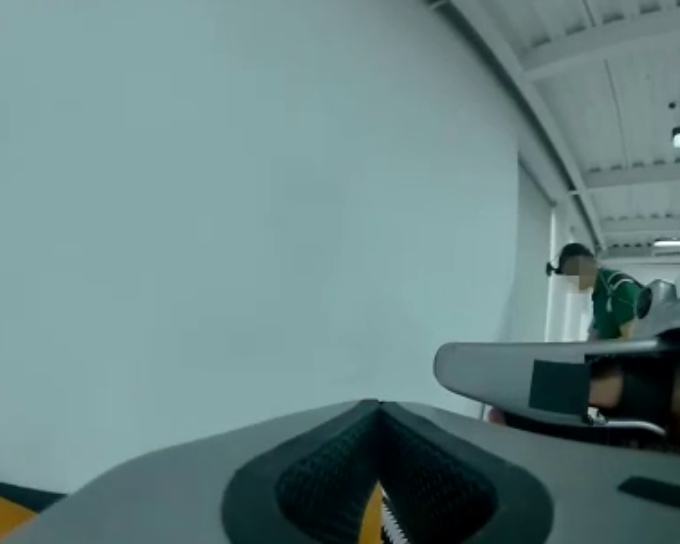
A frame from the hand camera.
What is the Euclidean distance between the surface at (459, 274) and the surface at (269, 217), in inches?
31.6 inches.
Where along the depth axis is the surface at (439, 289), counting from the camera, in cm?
98.4 centimeters.
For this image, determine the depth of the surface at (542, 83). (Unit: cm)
137.5 centimeters.
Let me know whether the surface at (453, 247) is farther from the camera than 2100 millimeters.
Nope.
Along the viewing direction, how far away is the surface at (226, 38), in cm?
53.3 centimeters.
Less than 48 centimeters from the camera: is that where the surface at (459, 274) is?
Nope.
